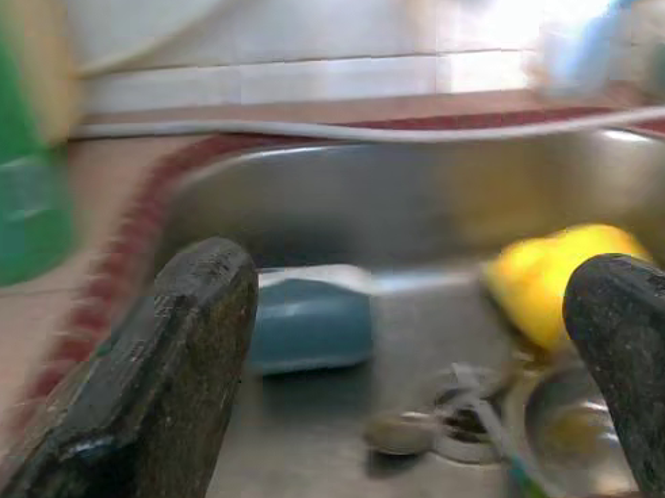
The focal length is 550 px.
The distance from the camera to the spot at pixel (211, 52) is 46.4 centimetres.
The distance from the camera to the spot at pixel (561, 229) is 47.4 centimetres.
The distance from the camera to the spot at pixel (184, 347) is 7.0 centimetres.
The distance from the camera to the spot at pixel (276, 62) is 47.3 centimetres.
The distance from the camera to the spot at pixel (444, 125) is 43.1 centimetres.
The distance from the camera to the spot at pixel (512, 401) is 38.5 centimetres.
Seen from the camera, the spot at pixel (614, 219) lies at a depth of 45.6 centimetres.
